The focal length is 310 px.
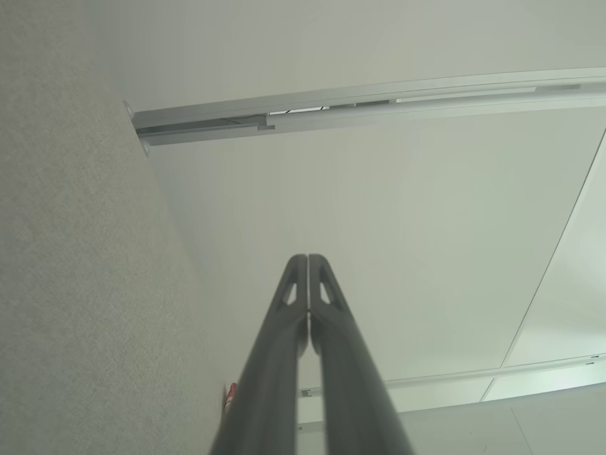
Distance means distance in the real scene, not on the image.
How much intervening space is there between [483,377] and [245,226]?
113.4cm

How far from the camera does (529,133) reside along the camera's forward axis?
66.5 centimetres

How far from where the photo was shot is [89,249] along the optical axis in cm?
23.3

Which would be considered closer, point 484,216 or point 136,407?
point 136,407

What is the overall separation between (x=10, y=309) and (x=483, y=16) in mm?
750

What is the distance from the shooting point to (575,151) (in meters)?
0.694

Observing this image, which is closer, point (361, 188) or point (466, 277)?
point (361, 188)

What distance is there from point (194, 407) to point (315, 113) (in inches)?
21.75

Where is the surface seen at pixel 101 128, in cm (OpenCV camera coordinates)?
(-17.8, -8.7, 27.8)

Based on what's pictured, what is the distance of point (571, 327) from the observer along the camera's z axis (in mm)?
1062

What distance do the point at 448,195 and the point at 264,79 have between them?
1.627 feet

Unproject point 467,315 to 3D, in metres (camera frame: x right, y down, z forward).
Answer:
(0.546, 0.289, 0.985)

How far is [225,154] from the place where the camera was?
2.186 feet

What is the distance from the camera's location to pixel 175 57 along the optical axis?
21.69 inches

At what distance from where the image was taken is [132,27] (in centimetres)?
52.0

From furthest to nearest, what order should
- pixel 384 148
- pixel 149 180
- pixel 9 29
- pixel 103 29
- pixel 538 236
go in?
pixel 538 236 → pixel 384 148 → pixel 103 29 → pixel 149 180 → pixel 9 29

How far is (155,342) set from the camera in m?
0.311

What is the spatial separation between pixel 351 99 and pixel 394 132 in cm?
12.0

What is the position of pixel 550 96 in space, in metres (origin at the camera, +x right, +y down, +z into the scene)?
(0.507, -0.269, 0.607)

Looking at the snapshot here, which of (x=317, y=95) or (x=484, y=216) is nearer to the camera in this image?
(x=317, y=95)

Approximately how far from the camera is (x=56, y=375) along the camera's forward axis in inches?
7.30

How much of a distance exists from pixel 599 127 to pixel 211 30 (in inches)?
33.18

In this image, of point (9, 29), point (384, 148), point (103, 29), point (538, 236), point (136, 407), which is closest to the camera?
point (9, 29)
